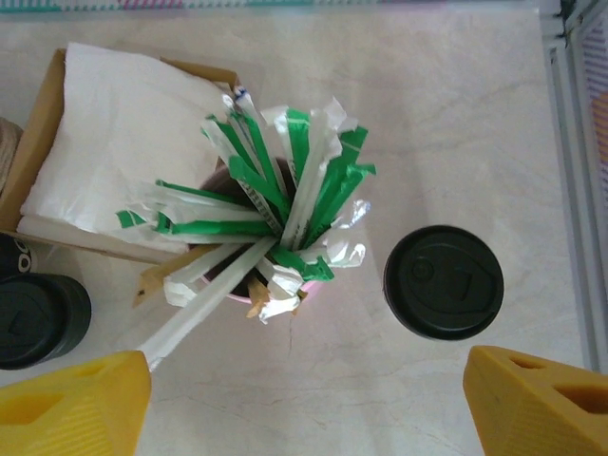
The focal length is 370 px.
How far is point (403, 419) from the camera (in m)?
0.367
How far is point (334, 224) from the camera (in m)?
0.231
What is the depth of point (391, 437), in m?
0.364
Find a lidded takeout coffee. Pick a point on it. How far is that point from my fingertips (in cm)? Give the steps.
Where the fingertips would meet: pixel (305, 370), depth: about 9.3 cm
Lidded takeout coffee: pixel (444, 281), depth: about 27.5 cm
Ahead = object depth - fingertip depth = 27.5 - 9.3 = 18.2 cm
Right of the fingertips: about 10.5 cm
Down from the fingertips: about 0.4 cm
Straight-line distance = sqrt(ahead^2 + right^2 + down^2) = sqrt(18.2^2 + 10.5^2 + 0.4^2) = 21.0 cm
